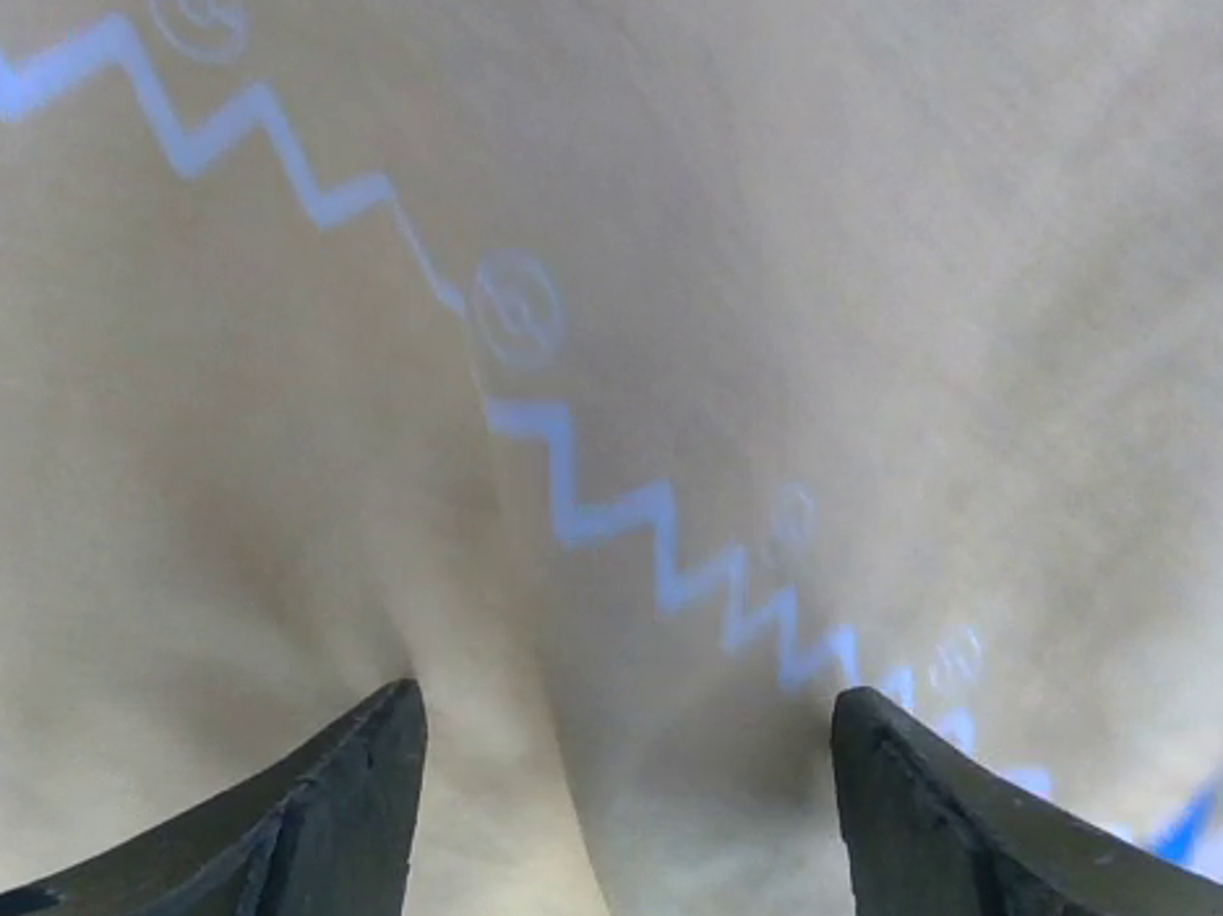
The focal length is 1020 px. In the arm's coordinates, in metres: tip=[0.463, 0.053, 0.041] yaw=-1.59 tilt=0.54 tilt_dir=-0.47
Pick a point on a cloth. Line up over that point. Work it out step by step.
Cloth: at (439, 366)
Spot straight below the gripper: (630, 714)
Error right in the image: about -0.023 m
Error up in the image: about 0.050 m
Image right, in the arm's axes = (cos(yaw), sin(yaw)) = (cos(-1.59), sin(-1.59)) = (-0.019, -1.000)
Image up, in the arm's axes = (-sin(yaw), cos(yaw)) = (1.000, -0.019)
Move = error right * image right + error up * image up = -0.023 * (-0.019, -1.000) + 0.050 * (1.000, -0.019) = (0.050, 0.022) m
Goal = tip + move = (0.463, 0.053) + (0.050, 0.022) = (0.513, 0.075) m
Length of the move = sqrt(0.050^2 + 0.022^2) = 0.055 m
Lined up before moving (within 0.02 m)? 0.055 >= 0.02, so no
